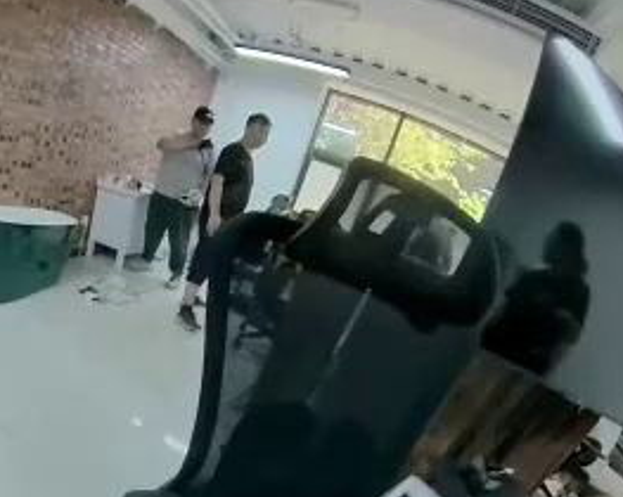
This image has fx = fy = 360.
> Range to the spot at pixel [1, 112]? Give it in feet.
It's roughly 6.4 ft from the lens.
> What depth would a depth sensor at the camera report for the spot at pixel [43, 214]? Give it in feet.
8.1 ft from the camera.
> The spot at pixel [444, 339] is it farther from camera than the spot at pixel [100, 223]? Answer yes or no.
no
